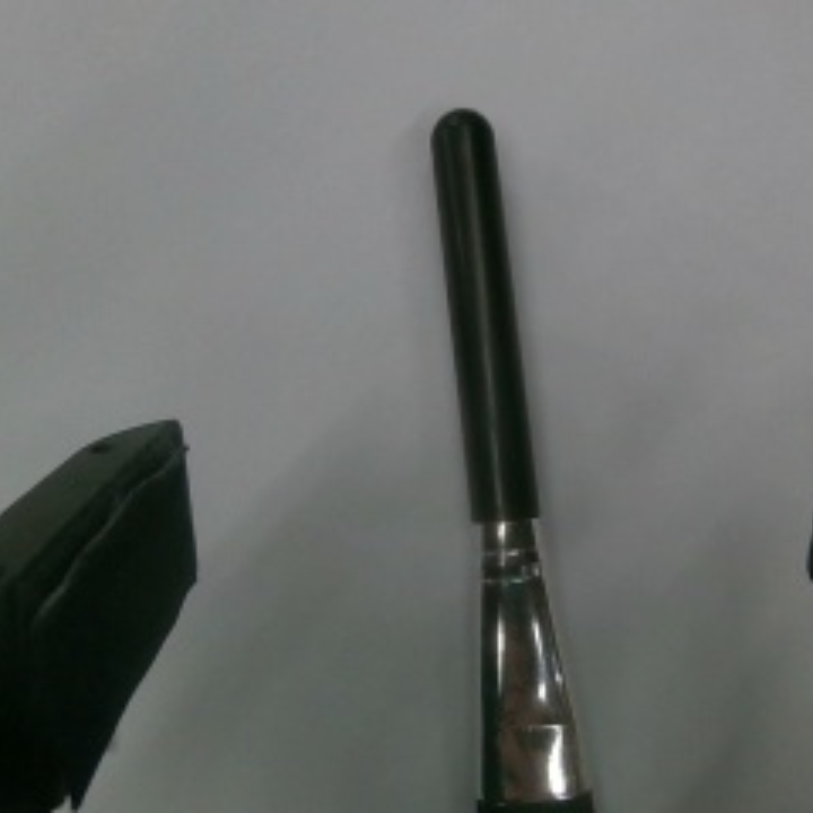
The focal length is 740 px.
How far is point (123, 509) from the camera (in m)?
0.077
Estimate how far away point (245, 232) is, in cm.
14.3
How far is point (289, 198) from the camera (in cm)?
14.4
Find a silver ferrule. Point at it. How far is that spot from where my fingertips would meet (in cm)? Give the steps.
Where the fingertips would meet: at (490, 456), depth ≈ 11.4 cm
Silver ferrule: at (533, 770), depth ≈ 12.0 cm
Ahead = object depth - fingertip depth = 12.0 - 11.4 = 0.6 cm
Right of the fingertips ≈ 0.8 cm
Down from the fingertips ≈ 5.2 cm
Total distance = √(ahead² + right² + down²) = √(0.6² + 0.8² + 5.2²) = 5.3 cm
